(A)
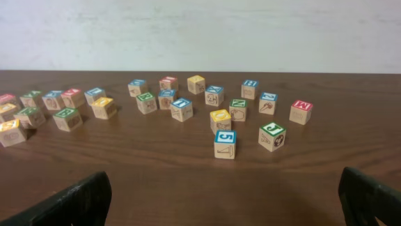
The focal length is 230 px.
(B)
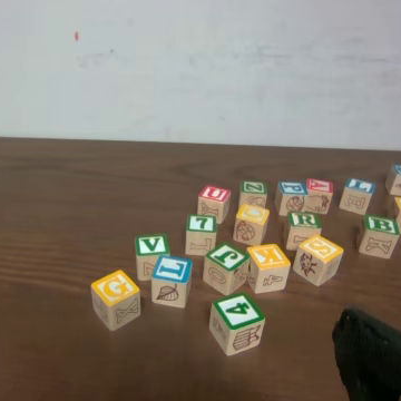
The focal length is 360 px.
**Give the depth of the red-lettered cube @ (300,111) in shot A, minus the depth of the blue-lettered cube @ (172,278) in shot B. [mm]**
100

